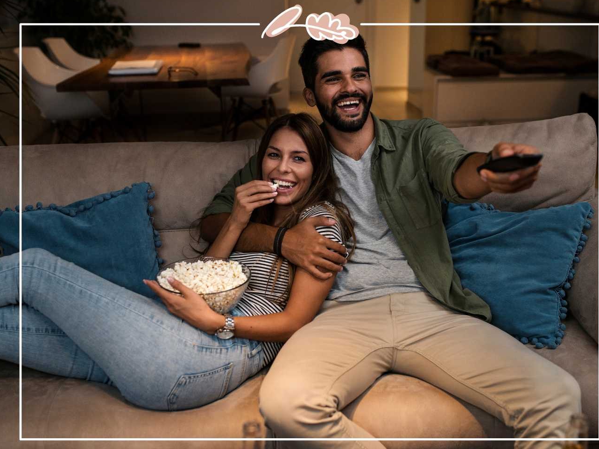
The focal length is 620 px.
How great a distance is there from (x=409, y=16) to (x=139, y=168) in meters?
5.36

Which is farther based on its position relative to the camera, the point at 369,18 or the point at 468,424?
the point at 369,18

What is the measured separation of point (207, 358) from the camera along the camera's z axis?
132 cm

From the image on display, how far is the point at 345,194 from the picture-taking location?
1639 mm

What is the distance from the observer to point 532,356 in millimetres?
1305

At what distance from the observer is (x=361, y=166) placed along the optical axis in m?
1.64

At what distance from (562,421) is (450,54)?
509cm

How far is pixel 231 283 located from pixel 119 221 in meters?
0.48

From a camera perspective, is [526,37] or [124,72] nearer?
[124,72]

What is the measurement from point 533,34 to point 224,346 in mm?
5926

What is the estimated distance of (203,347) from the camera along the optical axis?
1.32 meters

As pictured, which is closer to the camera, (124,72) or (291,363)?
(291,363)

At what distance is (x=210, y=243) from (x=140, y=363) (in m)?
0.49

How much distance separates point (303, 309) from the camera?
56.5 inches

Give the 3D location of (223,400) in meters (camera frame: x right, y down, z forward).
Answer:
(-0.17, 0.39, 1.38)

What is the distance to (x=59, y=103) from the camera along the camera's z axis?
3872 mm

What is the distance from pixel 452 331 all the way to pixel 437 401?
6.5 inches

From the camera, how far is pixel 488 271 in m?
1.58

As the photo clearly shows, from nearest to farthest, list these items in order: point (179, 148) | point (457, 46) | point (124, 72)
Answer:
point (179, 148) < point (124, 72) < point (457, 46)

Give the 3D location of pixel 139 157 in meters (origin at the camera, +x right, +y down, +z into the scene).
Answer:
(-0.47, -0.19, 1.83)

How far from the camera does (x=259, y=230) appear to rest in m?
1.58

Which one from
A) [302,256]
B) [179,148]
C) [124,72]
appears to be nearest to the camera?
[302,256]

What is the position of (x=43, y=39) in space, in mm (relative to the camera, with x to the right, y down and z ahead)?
(-1842, -1331, 4548)
